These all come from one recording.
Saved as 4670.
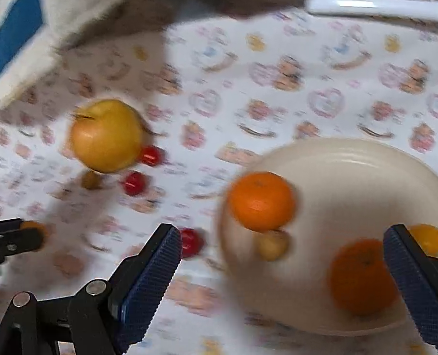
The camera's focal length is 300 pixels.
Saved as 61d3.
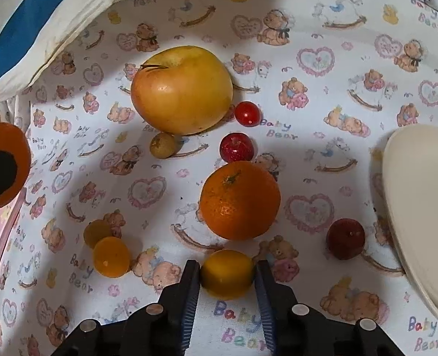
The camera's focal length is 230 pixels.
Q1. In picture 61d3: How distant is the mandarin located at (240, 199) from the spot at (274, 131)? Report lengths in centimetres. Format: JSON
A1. {"answer_cm": 10.7}

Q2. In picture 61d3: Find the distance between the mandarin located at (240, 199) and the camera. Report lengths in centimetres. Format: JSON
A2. {"answer_cm": 12.4}

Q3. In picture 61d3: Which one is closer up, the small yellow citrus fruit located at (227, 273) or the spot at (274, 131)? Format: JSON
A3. {"answer": "small yellow citrus fruit located at (227, 273)"}

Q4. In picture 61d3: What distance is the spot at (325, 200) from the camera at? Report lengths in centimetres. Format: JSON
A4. {"answer_cm": 15.3}

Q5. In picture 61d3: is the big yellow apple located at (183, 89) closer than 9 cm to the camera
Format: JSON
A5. {"answer": false}

